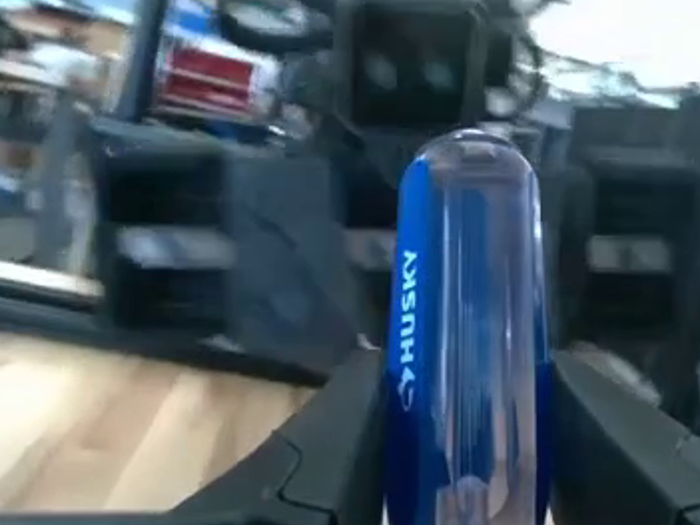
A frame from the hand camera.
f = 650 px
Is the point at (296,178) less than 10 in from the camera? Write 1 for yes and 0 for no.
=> 1
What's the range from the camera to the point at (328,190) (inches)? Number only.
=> 7.2
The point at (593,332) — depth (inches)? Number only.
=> 7.6
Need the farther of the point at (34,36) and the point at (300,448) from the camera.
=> point at (34,36)
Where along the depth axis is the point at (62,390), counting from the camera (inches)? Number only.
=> 18.2
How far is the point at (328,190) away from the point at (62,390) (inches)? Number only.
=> 14.0
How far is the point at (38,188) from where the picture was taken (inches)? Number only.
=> 111.1
